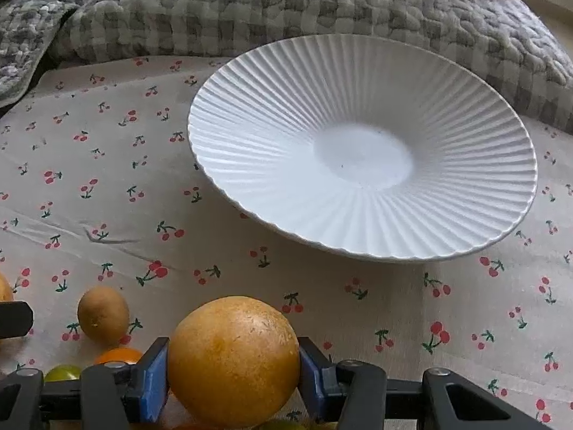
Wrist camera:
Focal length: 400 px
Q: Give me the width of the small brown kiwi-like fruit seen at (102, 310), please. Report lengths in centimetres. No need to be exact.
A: around 3 centimetres
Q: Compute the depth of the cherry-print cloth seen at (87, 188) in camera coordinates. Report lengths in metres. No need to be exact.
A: around 0.26 metres
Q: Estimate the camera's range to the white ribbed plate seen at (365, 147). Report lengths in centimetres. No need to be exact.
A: around 25 centimetres
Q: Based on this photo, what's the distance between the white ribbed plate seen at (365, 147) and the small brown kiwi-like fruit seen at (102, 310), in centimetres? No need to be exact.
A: around 19 centimetres
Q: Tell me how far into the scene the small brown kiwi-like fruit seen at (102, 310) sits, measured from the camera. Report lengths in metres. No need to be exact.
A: around 0.18 metres
